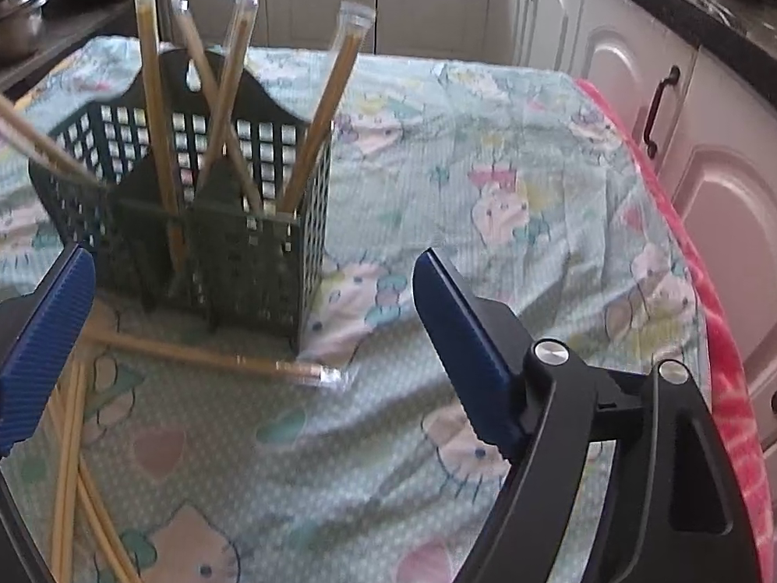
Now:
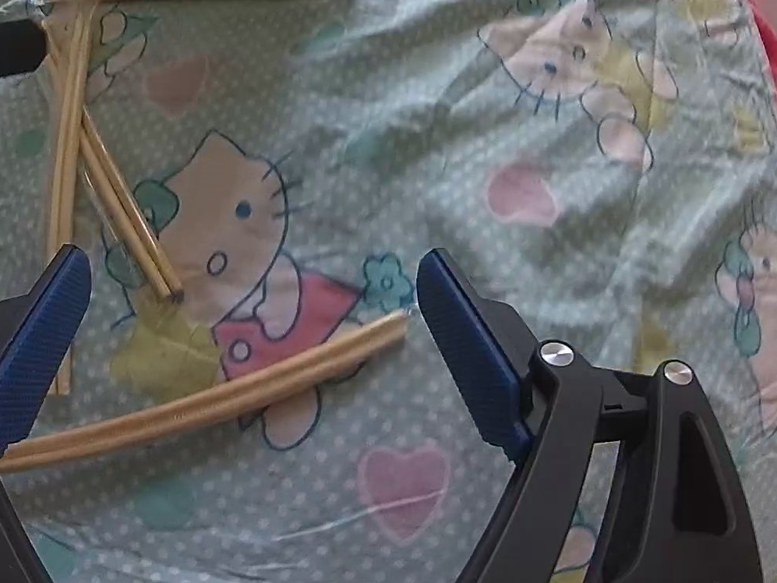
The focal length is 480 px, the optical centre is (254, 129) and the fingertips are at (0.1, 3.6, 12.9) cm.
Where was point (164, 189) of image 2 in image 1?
[145, 540]
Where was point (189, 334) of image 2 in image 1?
out of view
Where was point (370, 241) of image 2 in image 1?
out of view
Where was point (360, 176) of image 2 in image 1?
[297, 556]
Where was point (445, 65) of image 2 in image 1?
[386, 457]
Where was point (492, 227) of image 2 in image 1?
out of view
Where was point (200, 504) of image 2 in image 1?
out of view
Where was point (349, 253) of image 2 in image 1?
out of view
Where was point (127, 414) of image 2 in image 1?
out of view
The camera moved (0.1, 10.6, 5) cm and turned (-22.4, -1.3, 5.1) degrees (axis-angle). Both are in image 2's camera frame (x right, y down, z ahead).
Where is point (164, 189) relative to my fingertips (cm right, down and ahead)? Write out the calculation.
Match in image 1: (145, 540)
Lens distortion: too large to triangulate
Depth by eye ≈ 18.6 cm
Right of the camera = (x − centre x) × depth / focal length = (164 − 254) × 18.6 / 480 = -3.5 cm
Down from the camera = (y − centre y) × depth / focal length = (189 − 129) × 18.6 / 480 = 2.3 cm
From the fingertips = (right, down, depth) − fingertips = (-3.5, 2.3, 18.6) − (0.1, 3.6, 12.9) = (-3.6, -1.3, 5.7) cm
Between the fingers? no
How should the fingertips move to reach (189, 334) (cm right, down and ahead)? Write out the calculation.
Match in image 1: out of view, so can't triangulate
Depth by eye ≈ 14.9 cm
Right of the camera ≈ -2.2 cm
Down from the camera ≈ 6.9 cm
From the fingertips = (right, down, depth) − fingertips = (-2.2, 6.9, 14.9) − (0.1, 3.6, 12.9) = (-2.3, 3.3, 2.0) cm
Between the fingers? no
